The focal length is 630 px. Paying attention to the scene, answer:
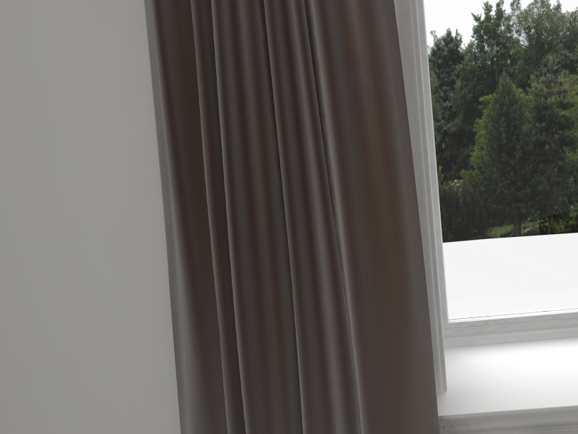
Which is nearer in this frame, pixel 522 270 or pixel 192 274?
pixel 192 274

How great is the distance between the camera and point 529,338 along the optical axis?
1630mm

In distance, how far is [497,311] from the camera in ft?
5.46

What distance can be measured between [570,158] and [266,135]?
0.88m

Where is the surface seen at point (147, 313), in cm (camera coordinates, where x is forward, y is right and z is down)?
(136, -31, 21)

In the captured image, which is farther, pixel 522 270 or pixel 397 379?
pixel 522 270

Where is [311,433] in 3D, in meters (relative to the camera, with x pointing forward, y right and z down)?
(1.21, 0.04, 0.42)

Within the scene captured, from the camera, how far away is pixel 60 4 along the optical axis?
1302 mm

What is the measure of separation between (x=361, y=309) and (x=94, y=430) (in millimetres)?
682

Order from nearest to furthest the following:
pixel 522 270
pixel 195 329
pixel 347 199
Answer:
1. pixel 347 199
2. pixel 195 329
3. pixel 522 270

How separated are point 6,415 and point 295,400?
2.21 ft

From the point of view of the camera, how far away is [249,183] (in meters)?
1.19

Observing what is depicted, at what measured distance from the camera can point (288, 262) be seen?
48.3 inches

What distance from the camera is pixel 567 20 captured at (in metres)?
1.57

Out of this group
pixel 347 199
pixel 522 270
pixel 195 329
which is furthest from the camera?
pixel 522 270

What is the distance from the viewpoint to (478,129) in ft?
5.30

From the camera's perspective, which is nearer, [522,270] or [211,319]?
[211,319]

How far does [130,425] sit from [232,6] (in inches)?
35.9

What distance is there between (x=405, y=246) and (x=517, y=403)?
0.42 metres

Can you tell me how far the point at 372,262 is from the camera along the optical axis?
3.86 ft

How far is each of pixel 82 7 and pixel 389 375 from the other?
957 millimetres

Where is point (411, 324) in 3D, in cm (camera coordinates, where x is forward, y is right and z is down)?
(118, 23, 20)

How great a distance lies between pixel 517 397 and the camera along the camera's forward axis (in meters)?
1.29
